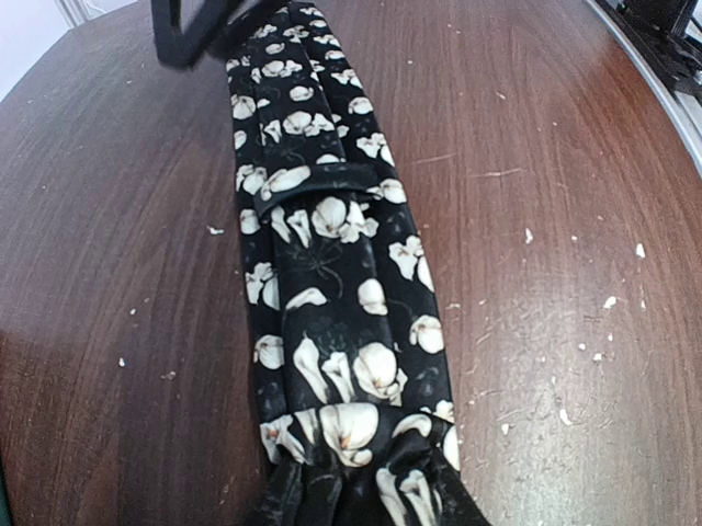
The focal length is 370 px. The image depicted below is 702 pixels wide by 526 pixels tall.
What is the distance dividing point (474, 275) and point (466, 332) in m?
0.022

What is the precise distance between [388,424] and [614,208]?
13.3cm

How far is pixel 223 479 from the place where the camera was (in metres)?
0.102

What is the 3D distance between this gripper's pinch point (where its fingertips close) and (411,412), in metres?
0.020

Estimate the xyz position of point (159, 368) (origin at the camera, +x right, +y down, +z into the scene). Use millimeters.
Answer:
(-75, 35, 121)

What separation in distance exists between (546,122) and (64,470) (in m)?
0.275

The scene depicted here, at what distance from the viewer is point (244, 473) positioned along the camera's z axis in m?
0.103

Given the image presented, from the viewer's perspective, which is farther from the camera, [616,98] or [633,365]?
[616,98]

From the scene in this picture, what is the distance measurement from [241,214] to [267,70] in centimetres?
9.5

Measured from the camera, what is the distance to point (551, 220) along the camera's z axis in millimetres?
135

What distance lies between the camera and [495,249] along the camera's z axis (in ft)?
0.431

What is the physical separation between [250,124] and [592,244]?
0.164m

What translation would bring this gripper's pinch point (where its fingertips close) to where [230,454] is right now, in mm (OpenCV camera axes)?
(-43, 6, 13)

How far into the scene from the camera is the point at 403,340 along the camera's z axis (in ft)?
0.374

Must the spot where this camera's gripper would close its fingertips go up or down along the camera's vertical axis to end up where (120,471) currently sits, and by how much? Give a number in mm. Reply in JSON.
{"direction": "down", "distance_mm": 20}

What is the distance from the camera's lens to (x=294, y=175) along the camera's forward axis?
0.437 ft

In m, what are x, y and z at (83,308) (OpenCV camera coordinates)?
(-0.126, 0.016, 0.136)

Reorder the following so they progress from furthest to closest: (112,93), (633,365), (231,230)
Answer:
1. (112,93)
2. (231,230)
3. (633,365)

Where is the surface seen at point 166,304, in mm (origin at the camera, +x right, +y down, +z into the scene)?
(-77, 12, 133)

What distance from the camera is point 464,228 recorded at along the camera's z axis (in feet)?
0.448

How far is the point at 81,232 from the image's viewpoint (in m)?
0.157

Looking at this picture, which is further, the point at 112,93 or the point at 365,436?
the point at 112,93

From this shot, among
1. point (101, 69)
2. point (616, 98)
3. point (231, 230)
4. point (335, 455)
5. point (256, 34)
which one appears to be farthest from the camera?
point (101, 69)

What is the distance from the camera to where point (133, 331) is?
0.129 meters

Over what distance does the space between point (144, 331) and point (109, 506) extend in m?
0.072

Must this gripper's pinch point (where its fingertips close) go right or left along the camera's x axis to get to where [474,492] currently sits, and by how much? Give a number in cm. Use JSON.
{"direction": "right", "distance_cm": 3.3}

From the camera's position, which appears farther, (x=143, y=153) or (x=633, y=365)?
(x=143, y=153)
